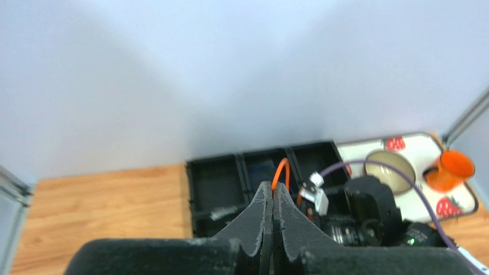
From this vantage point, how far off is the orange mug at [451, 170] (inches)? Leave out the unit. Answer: 27.7
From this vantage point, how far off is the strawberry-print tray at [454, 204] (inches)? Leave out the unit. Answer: 28.4
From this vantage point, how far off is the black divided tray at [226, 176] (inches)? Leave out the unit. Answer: 27.6
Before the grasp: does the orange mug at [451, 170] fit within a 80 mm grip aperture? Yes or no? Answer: No.
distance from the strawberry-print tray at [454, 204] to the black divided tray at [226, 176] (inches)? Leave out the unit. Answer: 23.8
